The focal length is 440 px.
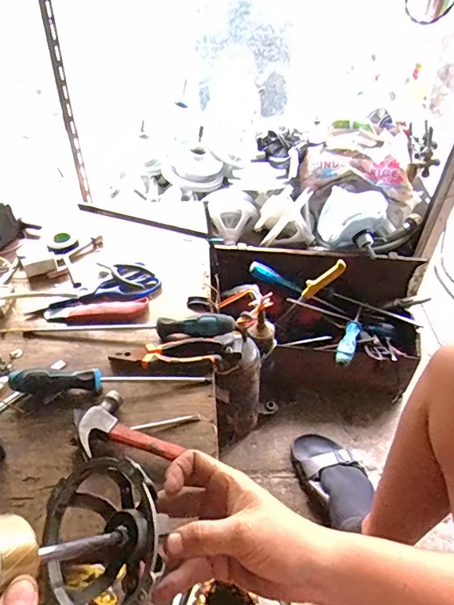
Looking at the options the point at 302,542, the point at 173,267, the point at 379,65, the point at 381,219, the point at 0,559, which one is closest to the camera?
the point at 0,559

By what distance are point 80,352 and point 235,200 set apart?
55.2 cm

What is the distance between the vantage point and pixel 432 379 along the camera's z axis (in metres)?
0.476

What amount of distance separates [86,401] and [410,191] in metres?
0.770

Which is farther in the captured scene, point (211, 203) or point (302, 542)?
point (211, 203)

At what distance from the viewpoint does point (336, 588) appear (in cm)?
30.0

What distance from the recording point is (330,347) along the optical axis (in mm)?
909

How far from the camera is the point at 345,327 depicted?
3.028ft

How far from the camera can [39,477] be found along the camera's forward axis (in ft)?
1.659

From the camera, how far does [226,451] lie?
2.888 feet

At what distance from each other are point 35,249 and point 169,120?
0.466 meters

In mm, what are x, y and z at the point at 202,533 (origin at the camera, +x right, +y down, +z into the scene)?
(-17, 154, 297)

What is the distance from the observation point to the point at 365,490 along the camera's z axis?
76.3 cm

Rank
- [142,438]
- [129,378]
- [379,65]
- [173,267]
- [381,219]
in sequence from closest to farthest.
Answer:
[142,438] < [129,378] < [173,267] < [381,219] < [379,65]

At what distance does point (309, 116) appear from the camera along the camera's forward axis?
3.348 feet

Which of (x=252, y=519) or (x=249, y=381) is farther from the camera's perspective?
(x=249, y=381)

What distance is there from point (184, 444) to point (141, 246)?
1.300 feet

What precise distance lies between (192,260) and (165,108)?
18.83 inches

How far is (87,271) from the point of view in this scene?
754mm

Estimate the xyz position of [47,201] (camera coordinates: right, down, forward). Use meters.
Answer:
(-0.379, -0.213, 0.939)

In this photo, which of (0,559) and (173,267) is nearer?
(0,559)

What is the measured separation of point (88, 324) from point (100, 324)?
0.065ft

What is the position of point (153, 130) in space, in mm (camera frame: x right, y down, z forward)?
(-173, -404, 1046)
